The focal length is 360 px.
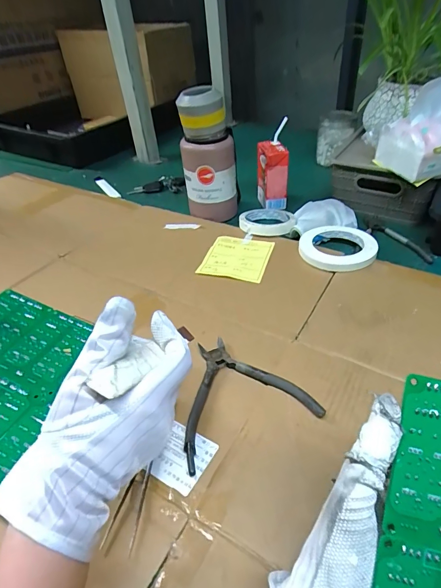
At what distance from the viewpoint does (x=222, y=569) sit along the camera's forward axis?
25.4cm

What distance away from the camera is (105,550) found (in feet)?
0.89

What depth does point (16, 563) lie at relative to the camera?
0.20 metres

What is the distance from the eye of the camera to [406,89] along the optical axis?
1.968 feet

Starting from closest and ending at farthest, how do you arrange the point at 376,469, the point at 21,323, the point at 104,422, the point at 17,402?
the point at 376,469 < the point at 104,422 < the point at 17,402 < the point at 21,323

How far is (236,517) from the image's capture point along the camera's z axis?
0.28 meters

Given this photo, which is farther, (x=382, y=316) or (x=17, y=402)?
(x=382, y=316)

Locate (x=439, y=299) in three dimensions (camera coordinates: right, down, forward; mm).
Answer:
(284, 8, 450)

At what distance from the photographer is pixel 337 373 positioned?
38.0 cm

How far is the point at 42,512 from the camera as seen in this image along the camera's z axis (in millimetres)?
206

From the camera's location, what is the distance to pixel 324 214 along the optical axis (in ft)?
1.99

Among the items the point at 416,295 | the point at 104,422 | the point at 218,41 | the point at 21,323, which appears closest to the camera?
the point at 104,422

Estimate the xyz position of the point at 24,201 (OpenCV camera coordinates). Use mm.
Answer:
(-382, -180, 750)

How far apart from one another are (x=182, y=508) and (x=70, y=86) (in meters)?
1.22

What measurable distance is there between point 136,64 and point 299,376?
2.240 ft

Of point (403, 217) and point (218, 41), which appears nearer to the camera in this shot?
point (403, 217)

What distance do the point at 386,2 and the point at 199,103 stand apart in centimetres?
35.9

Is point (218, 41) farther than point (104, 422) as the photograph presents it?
Yes

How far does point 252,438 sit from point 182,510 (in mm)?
84

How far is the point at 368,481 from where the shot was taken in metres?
0.19

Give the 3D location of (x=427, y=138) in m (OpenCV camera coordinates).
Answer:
(0.296, -0.221, 0.505)

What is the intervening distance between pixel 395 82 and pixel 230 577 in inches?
28.53

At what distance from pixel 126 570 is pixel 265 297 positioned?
1.047 feet
